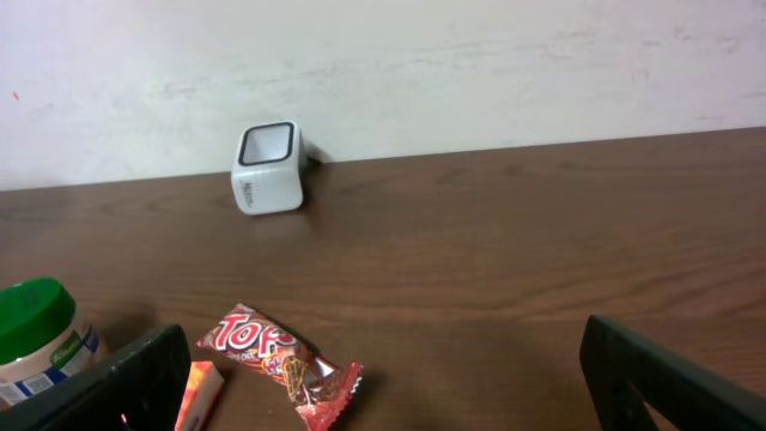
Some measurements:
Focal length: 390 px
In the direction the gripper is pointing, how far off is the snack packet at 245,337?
153 mm
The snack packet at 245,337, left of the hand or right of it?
left
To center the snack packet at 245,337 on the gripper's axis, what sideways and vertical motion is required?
101 mm left; 133 mm down
